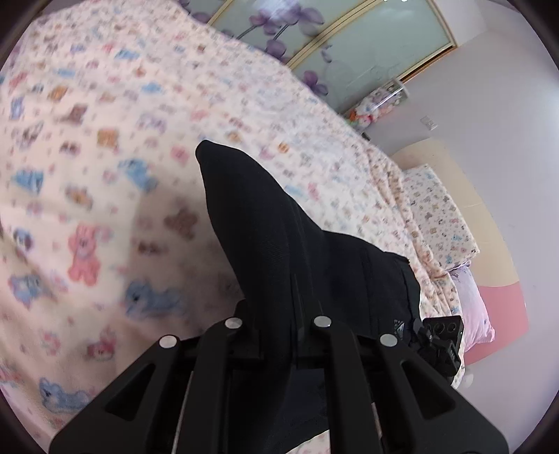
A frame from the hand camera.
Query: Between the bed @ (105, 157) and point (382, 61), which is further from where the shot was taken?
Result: point (382, 61)
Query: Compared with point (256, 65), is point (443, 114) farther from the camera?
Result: yes
